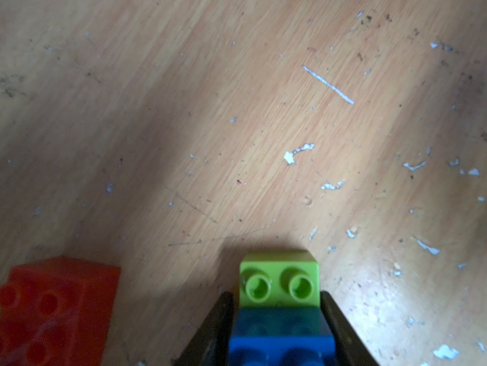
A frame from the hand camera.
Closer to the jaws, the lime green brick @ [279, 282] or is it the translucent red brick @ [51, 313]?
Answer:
the lime green brick
